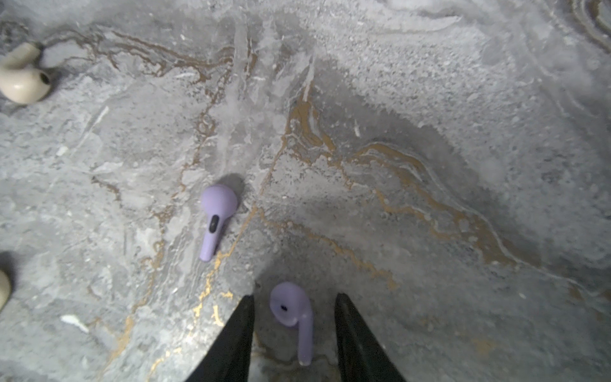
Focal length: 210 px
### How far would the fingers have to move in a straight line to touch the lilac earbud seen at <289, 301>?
around 0.5 cm

